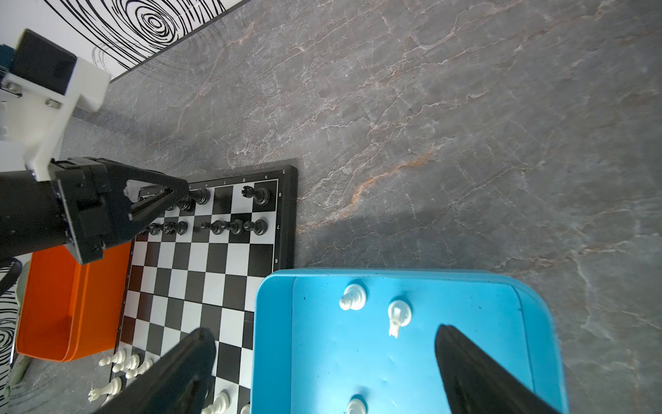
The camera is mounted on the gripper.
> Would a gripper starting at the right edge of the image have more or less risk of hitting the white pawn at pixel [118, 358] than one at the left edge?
Less.
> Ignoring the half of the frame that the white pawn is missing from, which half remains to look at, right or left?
Left.
